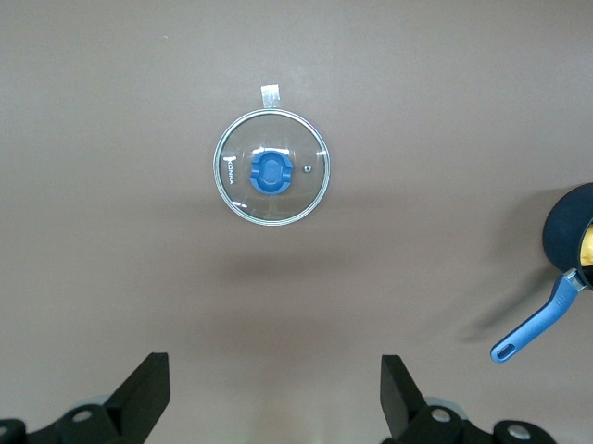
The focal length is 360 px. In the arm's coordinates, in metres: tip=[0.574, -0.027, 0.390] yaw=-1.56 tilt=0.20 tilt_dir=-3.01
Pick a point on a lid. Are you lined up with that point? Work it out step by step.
Lid: at (271, 156)
Going straight down, the gripper lands at: (285, 193)
Gap right in the picture ≈ -0.016 m
Gap up in the picture ≈ 0.059 m
Picture right, in the arm's axes = (cos(yaw), sin(yaw)) = (cos(-1.56), sin(-1.56)) = (0.011, -1.000)
Picture up, in the arm's axes = (-sin(yaw), cos(yaw)) = (1.000, 0.011)
Move = gap right * picture right + gap up * picture up = -0.016 * (0.011, -1.000) + 0.059 * (1.000, 0.011) = (0.059, 0.017) m
Target = tip + move = (0.574, -0.027) + (0.059, 0.017) = (0.633, -0.010) m
Length of the move = sqrt(0.059^2 + 0.017^2) = 0.061 m
Lined up (within 0.02 m)? 0.061 >= 0.02, so no
